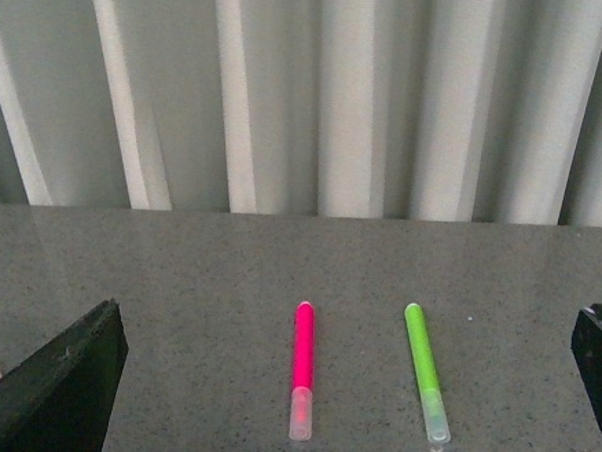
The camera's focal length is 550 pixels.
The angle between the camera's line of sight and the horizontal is 32 deg.
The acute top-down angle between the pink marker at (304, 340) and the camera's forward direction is 2 deg.
